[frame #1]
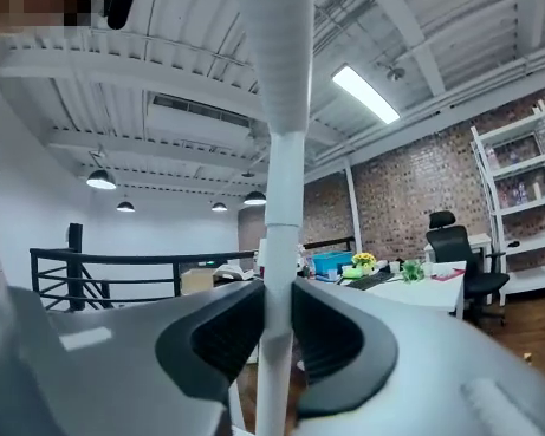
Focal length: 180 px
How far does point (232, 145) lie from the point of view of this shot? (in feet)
Estimated at 9.5 feet.
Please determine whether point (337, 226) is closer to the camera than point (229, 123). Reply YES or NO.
NO.
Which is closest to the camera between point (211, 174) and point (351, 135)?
Point (351, 135), it seems.
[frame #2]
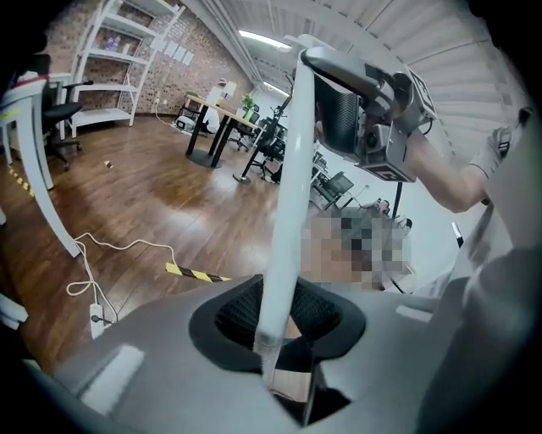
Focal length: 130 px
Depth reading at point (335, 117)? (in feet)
Somewhere near 0.4 feet.
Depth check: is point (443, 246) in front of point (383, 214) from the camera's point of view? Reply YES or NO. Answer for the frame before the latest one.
YES.
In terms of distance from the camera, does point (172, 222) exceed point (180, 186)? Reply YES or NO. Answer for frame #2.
NO.
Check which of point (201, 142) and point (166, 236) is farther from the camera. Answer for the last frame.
I'd go with point (201, 142).
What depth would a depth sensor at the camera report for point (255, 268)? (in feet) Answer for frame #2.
Around 3.0 feet.
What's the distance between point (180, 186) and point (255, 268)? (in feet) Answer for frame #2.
Estimated: 3.3 feet.
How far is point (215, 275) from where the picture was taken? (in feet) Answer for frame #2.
Point (215, 275) sits about 2.3 feet away.
